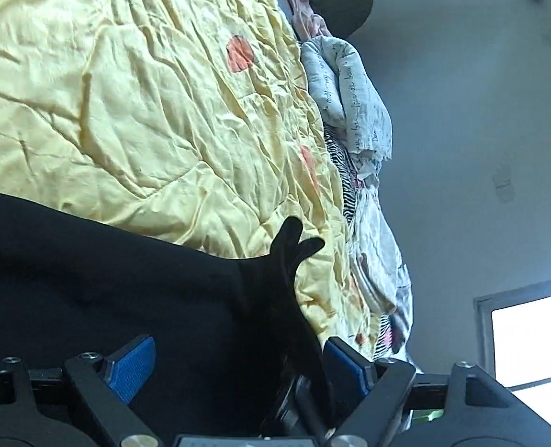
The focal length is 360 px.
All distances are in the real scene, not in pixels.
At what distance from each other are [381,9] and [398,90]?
52.1 centimetres

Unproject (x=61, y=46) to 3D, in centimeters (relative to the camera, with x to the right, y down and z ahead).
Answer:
(-12.3, -11.1, 16.7)

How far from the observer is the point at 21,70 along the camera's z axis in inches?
5.51

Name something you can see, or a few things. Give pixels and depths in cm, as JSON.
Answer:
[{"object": "bed", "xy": [106, 104], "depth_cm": 19.6}]

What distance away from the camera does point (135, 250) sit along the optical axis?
17.7cm

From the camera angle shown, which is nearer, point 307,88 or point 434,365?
point 307,88

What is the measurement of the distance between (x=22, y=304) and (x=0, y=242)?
0.027m

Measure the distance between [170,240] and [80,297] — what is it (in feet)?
0.280

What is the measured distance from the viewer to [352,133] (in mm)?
904

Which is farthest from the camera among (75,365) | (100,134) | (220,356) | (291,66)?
(291,66)

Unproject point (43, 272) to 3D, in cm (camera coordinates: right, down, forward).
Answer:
(-9.6, 1.9, 12.6)

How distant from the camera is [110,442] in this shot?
0.053 metres

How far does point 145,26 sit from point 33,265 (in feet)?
0.718

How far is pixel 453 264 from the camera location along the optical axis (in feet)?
5.881

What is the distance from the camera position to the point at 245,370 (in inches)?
9.42

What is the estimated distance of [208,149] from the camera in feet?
0.961

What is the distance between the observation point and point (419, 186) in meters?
1.870

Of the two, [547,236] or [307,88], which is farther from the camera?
[547,236]
